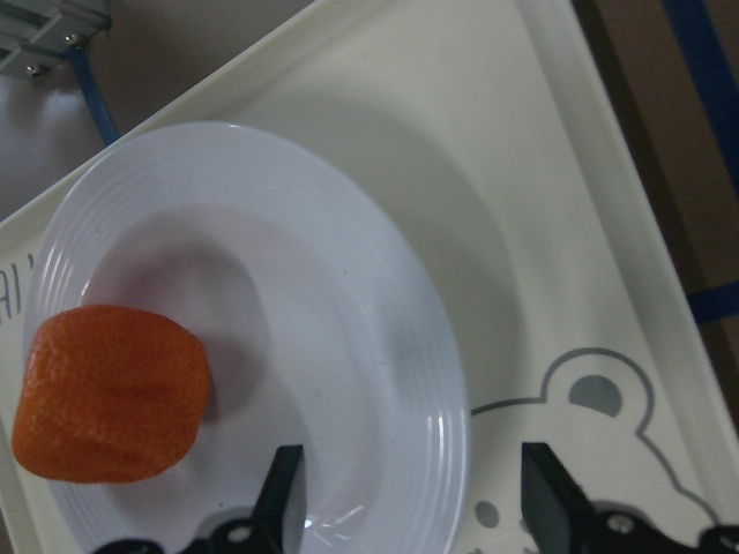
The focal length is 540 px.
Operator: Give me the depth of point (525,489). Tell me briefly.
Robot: Seen from the camera, point (525,489) lies at a depth of 0.142 metres.
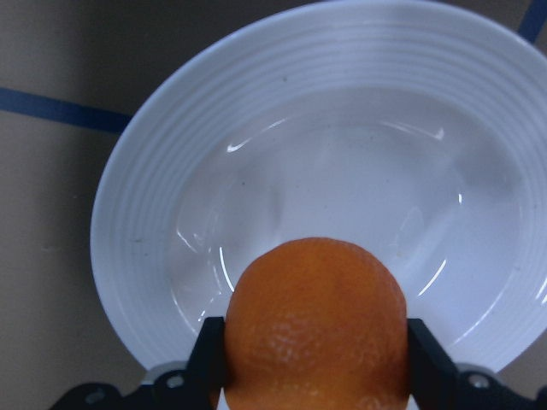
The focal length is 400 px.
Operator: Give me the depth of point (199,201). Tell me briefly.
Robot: Seen from the camera, point (199,201) lies at a depth of 0.180 metres.
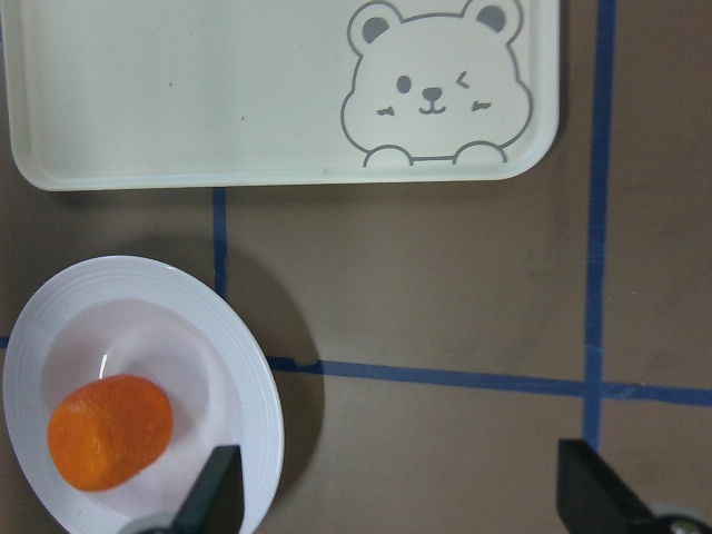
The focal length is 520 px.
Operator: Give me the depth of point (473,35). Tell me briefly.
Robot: Seen from the camera, point (473,35) lies at a depth of 0.303 metres.
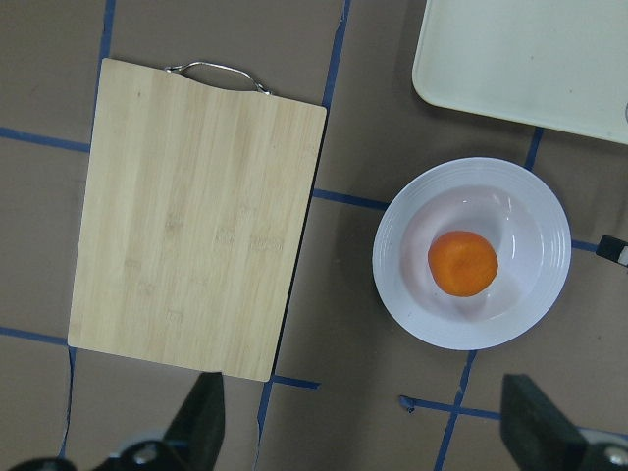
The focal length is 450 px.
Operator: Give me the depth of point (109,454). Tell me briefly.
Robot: Seen from the camera, point (109,454) lies at a depth of 0.583 metres.
